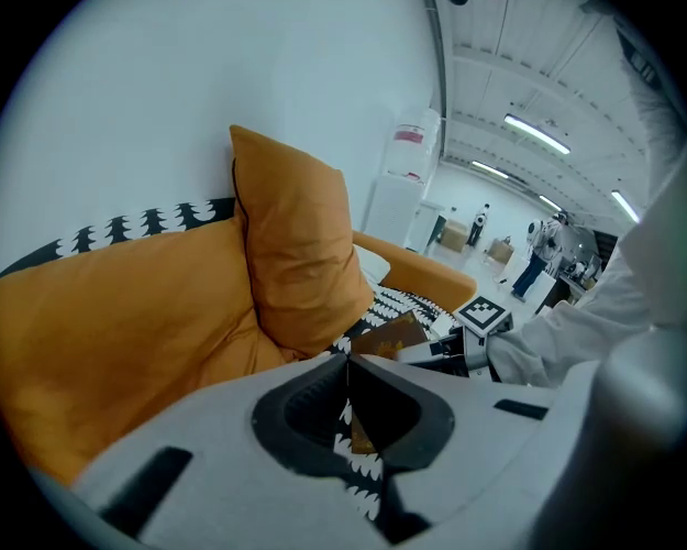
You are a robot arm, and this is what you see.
Question: the depth at the spot at pixel <228, 328>?
Answer: approximately 0.232 meters

Question: Which one is closer up, the spot at pixel <418, 282> or the spot at pixel <218, 140>?
Answer: the spot at pixel <218, 140>

Question: camera to the spot at pixel <492, 239> distance pls
Answer: approximately 4.083 meters

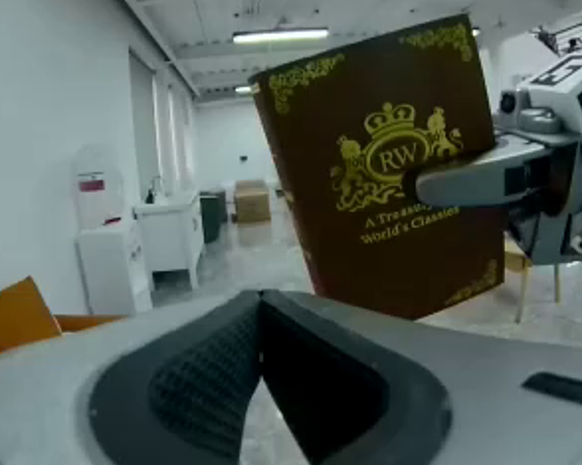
Question: the depth at the spot at pixel <117, 80>?
Answer: approximately 2.035 meters

Question: Which one is closer up, the spot at pixel <260, 222> or the spot at pixel <133, 198>?
Answer: the spot at pixel <133, 198>

Question: camera to the spot at pixel <373, 72> distance pls
Answer: approximately 0.178 meters

